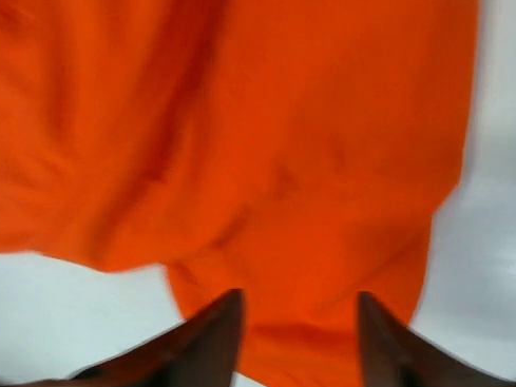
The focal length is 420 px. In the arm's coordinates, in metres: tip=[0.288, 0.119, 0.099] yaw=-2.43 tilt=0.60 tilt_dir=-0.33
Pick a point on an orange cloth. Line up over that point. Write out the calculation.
Orange cloth: pixel (264, 146)
Where the gripper would land: (352, 235)
Gap right in the picture ≈ -0.045 m
Gap up in the picture ≈ 0.044 m
Picture right, in the arm's axes = (cos(yaw), sin(yaw)) = (cos(-2.43), sin(-2.43)) = (-0.757, -0.653)
Picture up, in the arm's axes = (-sin(yaw), cos(yaw)) = (0.653, -0.757)
Move = gap right × picture right + gap up × picture up = -0.045 × (-0.757, -0.653) + 0.044 × (0.653, -0.757) = (0.063, -0.004) m
Goal = tip + move = (0.288, 0.119) + (0.063, -0.004) = (0.351, 0.115) m
Distance to move = √(0.063² + (-0.004)²) = 0.063 m
Already lined up (within 0.02 m)? 0.063 ≥ 0.02, so no
